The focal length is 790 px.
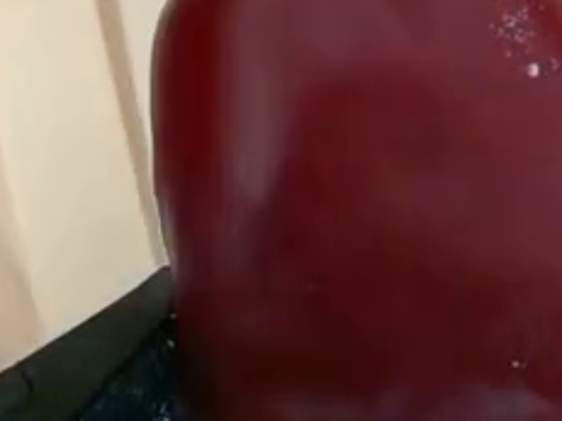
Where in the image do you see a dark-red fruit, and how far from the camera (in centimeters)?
(405, 237), 8.1 centimeters

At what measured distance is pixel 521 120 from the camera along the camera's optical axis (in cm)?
8.0

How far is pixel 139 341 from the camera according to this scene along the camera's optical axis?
83 millimetres

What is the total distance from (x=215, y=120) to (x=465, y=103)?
0.026 metres

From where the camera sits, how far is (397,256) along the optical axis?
0.267 feet

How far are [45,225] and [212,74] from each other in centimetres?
18.6

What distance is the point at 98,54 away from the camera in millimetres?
240

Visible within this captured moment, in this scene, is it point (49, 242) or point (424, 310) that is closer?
point (424, 310)

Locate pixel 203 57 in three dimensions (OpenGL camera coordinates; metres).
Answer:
(-0.008, 0.016, -0.083)

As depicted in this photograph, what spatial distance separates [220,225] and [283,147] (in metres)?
0.011

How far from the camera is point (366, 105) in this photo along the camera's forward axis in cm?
8.0

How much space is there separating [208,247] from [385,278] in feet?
0.063

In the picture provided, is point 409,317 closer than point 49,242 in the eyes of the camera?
Yes

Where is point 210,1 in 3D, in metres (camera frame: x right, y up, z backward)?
(-0.007, 0.022, -0.083)

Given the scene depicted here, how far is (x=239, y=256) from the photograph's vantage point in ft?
0.276

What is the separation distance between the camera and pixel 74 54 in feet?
0.792

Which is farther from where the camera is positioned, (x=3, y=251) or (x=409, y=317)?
(x=3, y=251)

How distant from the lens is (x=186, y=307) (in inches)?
3.49
